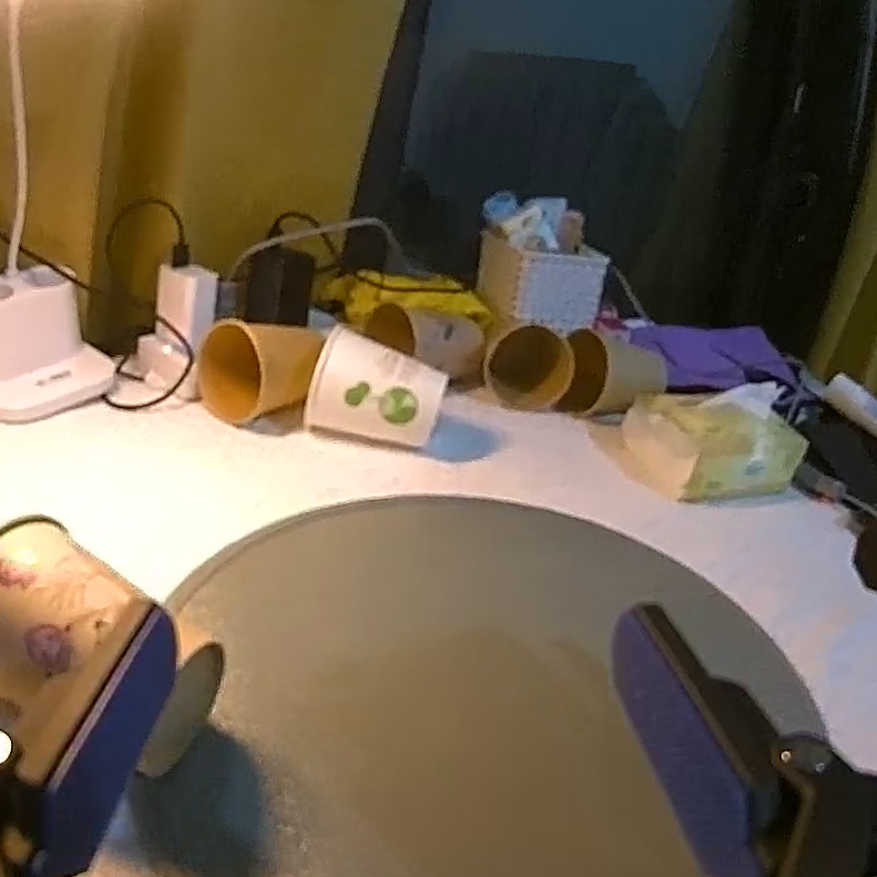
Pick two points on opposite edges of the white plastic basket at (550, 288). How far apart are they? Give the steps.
Real size ≈ 12.1 cm
Edges: (478, 273), (603, 294)
Size in the image = √((603 − 478)² + (294 − 273)²) = 127 px
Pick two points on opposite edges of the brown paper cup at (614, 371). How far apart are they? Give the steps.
Real size ≈ 6.1 cm
Edges: (609, 413), (619, 338)
Size in the image = √((619 − 609)² + (413 − 338)²) = 76 px
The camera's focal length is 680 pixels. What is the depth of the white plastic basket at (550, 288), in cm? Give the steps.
Distance = focal length × real size ÷ size in the image = 680 × 12.1 ÷ 127 = 64.8 cm
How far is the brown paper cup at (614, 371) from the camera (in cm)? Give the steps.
Distance = focal length × real size ÷ size in the image = 680 × 6.1 ÷ 76 = 54.6 cm
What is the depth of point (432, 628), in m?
0.30
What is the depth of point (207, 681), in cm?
21.8
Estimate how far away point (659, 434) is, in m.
0.46
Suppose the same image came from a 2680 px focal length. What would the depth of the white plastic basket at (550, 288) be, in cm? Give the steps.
Distance = focal length × real size ÷ size in the image = 2680 × 12.1 ÷ 127 = 255.3 cm
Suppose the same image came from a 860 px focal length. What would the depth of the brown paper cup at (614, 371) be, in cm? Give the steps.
Distance = focal length × real size ÷ size in the image = 860 × 6.1 ÷ 76 = 69.0 cm
